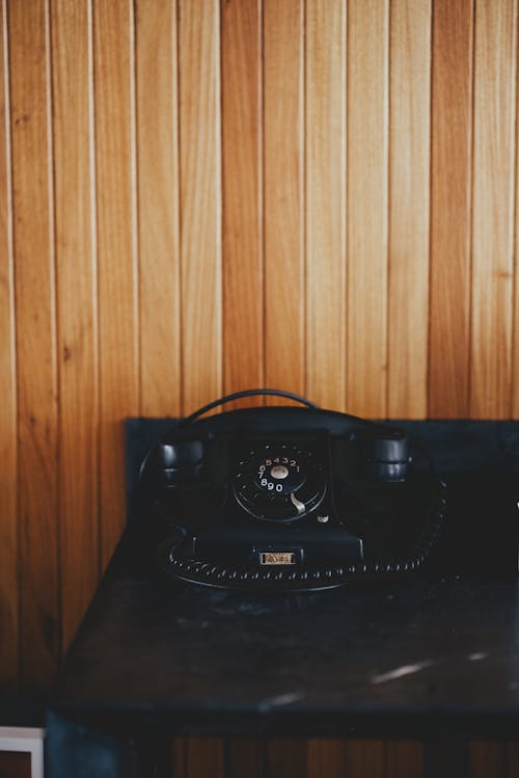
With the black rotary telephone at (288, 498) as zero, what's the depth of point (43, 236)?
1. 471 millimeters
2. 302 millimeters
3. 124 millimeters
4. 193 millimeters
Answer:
4
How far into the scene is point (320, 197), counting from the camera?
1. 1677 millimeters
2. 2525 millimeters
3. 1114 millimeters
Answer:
3
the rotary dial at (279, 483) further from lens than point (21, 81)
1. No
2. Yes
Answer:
1
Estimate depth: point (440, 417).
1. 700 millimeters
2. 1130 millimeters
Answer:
2
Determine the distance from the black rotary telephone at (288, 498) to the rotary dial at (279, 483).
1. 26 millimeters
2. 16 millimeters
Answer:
2
